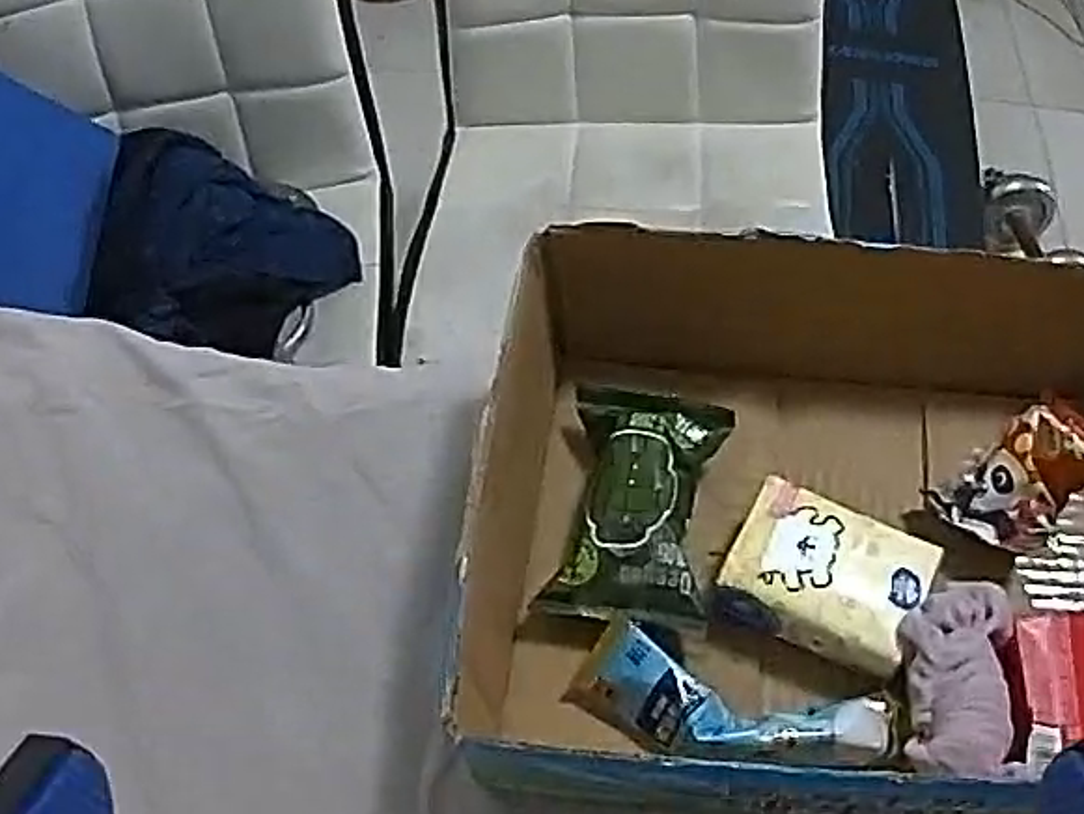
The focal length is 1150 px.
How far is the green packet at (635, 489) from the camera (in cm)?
58.5
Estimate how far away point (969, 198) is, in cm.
153.0
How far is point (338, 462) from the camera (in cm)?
61.9
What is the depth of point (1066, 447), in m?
0.53
